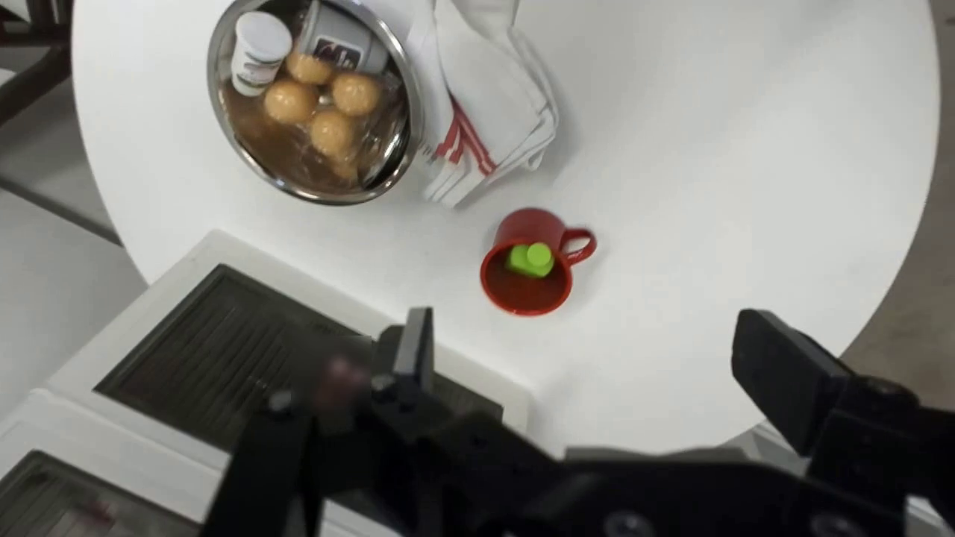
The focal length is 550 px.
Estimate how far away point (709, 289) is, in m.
0.619
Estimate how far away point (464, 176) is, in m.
0.547
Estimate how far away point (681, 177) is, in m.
0.550
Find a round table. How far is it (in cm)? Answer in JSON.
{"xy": [717, 150], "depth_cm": 52.8}
